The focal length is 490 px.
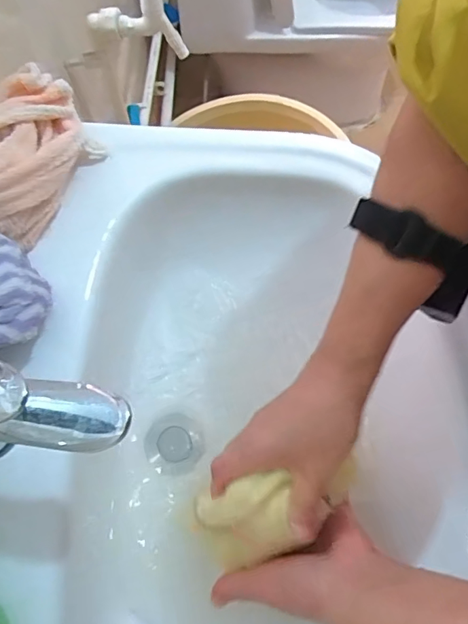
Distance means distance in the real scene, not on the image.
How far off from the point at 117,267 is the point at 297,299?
0.627 ft

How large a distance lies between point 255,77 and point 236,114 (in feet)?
1.840

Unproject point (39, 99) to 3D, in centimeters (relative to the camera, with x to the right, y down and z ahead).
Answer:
(-16.2, -17.6, 39.4)

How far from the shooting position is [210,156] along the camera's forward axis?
18.17 inches

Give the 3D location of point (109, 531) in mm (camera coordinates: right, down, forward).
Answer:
(-112, 195, 444)

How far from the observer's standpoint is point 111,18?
59.7 centimetres

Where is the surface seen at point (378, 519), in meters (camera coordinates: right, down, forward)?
(0.120, 0.172, 0.418)

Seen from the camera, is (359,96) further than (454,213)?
Yes

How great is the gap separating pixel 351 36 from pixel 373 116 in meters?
0.372

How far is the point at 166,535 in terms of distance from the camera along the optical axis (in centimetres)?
45.0

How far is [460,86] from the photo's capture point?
239 mm

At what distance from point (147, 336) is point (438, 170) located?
0.330m

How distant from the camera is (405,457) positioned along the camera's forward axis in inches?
16.55

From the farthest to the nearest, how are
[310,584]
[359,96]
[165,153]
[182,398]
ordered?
[359,96] > [182,398] > [165,153] > [310,584]

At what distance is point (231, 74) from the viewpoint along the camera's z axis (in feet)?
4.070

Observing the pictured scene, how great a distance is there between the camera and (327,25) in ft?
3.747

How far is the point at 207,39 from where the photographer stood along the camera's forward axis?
3.784 feet

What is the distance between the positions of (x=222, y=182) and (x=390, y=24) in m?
0.983

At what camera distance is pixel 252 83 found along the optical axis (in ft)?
4.182

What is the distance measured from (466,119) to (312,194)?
24.6 cm

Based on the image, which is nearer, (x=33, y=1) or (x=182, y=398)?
(x=182, y=398)

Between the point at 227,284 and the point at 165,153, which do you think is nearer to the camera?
the point at 165,153

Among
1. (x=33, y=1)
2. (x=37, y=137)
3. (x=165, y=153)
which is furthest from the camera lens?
(x=33, y=1)
